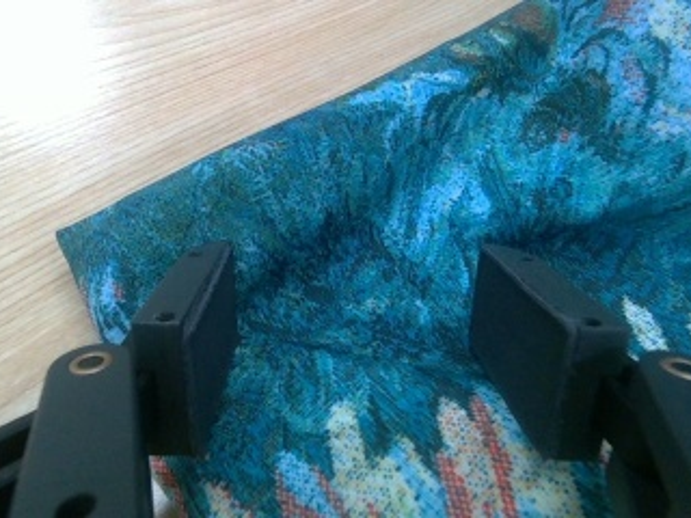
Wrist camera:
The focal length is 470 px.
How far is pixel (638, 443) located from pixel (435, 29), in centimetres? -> 16.3
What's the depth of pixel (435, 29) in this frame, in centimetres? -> 18.2
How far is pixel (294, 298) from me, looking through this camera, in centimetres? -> 9.8
